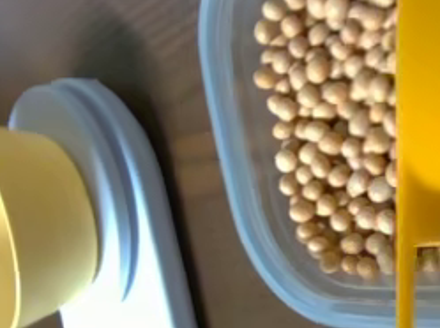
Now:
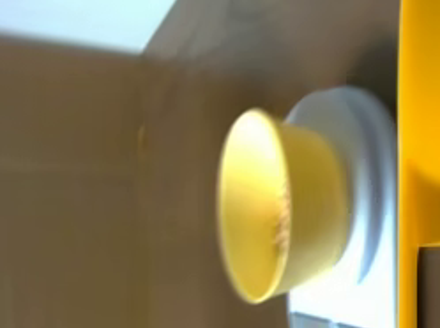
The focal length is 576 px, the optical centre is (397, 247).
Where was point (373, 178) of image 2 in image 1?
[120, 177]
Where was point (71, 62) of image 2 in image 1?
out of view
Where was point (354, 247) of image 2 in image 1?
[111, 254]
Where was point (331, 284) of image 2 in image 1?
[99, 298]
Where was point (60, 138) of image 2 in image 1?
out of view
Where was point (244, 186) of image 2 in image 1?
out of view
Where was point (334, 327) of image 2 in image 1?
out of view
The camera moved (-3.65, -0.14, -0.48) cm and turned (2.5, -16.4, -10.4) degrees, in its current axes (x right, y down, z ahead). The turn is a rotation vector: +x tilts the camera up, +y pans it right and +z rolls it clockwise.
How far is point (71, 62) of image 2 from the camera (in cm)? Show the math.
Match in image 1: out of view, so can't triangulate
Depth ≈ 99.1 cm
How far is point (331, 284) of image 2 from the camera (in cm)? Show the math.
Match in image 1: (99, 298)
Lens distortion: small
With the camera's turn undone = (99, 298) rotated by (-2.5, 16.4, 10.4) degrees = (278, 282)
Shift in x = 278 − 331 = -53 px
Pixels from centre = 278 − 397 = -119 px
Depth = (focal length × move right − pixels from centre × move ahead) / shift = (576 × (-3.65) − (-119) × (-0.48)) / (-53) = (-2102.4 − 57.12) / (-53) = -2159.52 / (-53) = 40.7 cm
